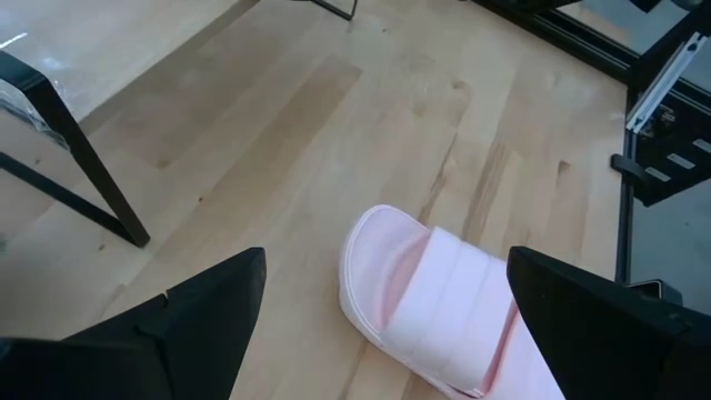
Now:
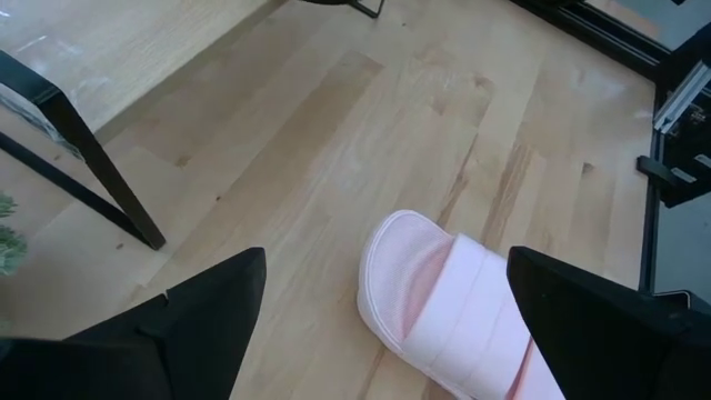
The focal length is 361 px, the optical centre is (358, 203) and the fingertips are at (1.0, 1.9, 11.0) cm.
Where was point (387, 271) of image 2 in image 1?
[366, 264]
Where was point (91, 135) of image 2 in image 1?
[76, 124]
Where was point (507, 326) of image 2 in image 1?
[482, 313]
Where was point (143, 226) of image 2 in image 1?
[129, 222]
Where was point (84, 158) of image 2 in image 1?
[70, 147]
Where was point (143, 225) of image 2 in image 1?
[129, 221]
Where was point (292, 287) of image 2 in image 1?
[276, 282]
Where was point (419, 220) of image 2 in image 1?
[396, 214]
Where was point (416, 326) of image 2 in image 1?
[394, 317]
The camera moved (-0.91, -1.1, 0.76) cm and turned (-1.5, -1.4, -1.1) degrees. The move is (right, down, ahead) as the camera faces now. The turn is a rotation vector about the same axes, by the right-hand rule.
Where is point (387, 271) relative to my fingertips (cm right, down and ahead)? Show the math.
Match in image 1: (366, 264)
Lens distortion: small
Without the rotation = (366, 264) rotated by (1.5, 1.4, 1.1) degrees = (374, 255)
Shift in y = 255 - 271 = -16 px
Pixels from centre = 255 - 203 = 52 px
Depth = (focal length * move down - pixels from centre * move ahead) / shift = (361 * (-1.1) - 52 * 0.76) / (-16) = (-397.1 - 39.52) / (-16) = -436.62 / (-16) = 27.3 cm
Right of the camera = (x - centre x) * depth / focal length = (387 - 358) * 27.3 / 361 = 2.2 cm
Down from the camera = (y - centre y) * depth / focal length = (271 - 203) * 27.3 / 361 = 5.1 cm
Offset = (right, down, depth) - fingertips = (2.2, 5.1, 27.3) - (1.0, 1.9, 11.0) = (1.2, 3.2, 16.3) cm
Between the fingers? no
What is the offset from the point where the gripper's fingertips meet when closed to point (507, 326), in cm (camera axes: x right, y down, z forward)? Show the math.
Match in image 1: (482, 313)
Lens distortion: small
Without the rotation = (482, 313) rotated by (1.5, 1.4, 1.1) degrees = (489, 306)
Shift in y = 306 - 326 = -20 px
Pixels from centre = 306 - 203 = 103 px
Depth = (focal length * move down - pixels from centre * move ahead) / shift = (361 * (-1.1) - 103 * 0.76) / (-20) = (-397.1 - 78.28) / (-20) = -475.38 / (-20) = 23.8 cm
Right of the camera = (x - centre x) * depth / focal length = (507 - 358) * 23.8 / 361 = 9.8 cm
Down from the camera = (y - centre y) * depth / focal length = (326 - 203) * 23.8 / 361 = 8.1 cm
Offset = (right, down, depth) - fingertips = (9.8, 8.1, 23.8) - (1.0, 1.9, 11.0) = (8.8, 6.2, 12.8) cm
Between the fingers? no
